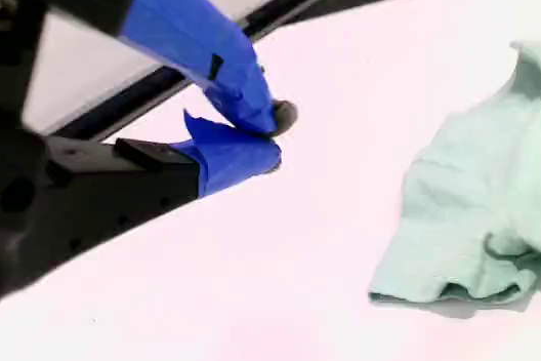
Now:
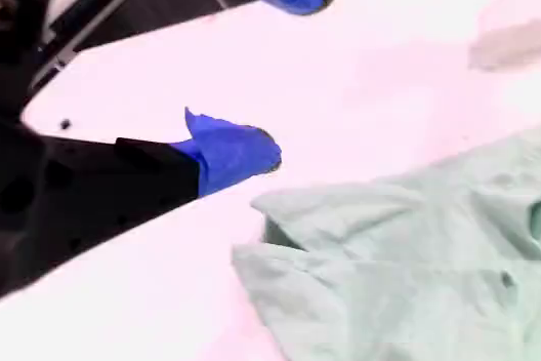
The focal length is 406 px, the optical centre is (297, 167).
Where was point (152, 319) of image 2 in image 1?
[289, 162]
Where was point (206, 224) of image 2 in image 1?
[357, 92]
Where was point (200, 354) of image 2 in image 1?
[340, 184]
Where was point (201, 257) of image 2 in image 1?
[348, 116]
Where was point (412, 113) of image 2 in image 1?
out of view
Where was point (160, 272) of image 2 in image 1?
[302, 129]
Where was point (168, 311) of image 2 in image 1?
[307, 156]
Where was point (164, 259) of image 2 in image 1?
[307, 121]
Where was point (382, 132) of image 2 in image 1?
out of view
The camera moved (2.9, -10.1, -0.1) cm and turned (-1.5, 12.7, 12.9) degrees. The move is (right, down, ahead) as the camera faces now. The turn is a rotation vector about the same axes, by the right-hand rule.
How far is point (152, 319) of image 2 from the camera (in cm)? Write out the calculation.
Match in image 1: (289, 162)
Lens distortion: small
With the camera's turn undone = (289, 162) rotated by (1.5, -12.7, -12.9) degrees = (196, 163)
Disparity in y = 163 − 319 = -156 px
Pixels from centre = 163 − 167 = -4 px
Depth = (focal length × move down − pixels from centre × move ahead) / disparity = (406 × (-10.1) − (-4) × (-0.1)) / (-156) = (-4100.6 − 0.4) / (-156) = -4101 / (-156) = 26.3 cm
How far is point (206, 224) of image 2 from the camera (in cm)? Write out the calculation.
Match in image 1: (357, 92)
Lens distortion: small
With the camera's turn undone = (357, 92) rotated by (1.5, -12.7, -12.9) degrees = (248, 80)
Disparity in y = 80 − 224 = -144 px
Pixels from centre = 80 − 167 = -87 px
Depth = (focal length × move down − pixels from centre × move ahead) / disparity = (406 × (-10.1) − (-87) × (-0.1)) / (-144) = (-4100.6 − 8.7) / (-144) = -4109.3 / (-144) = 28.5 cm
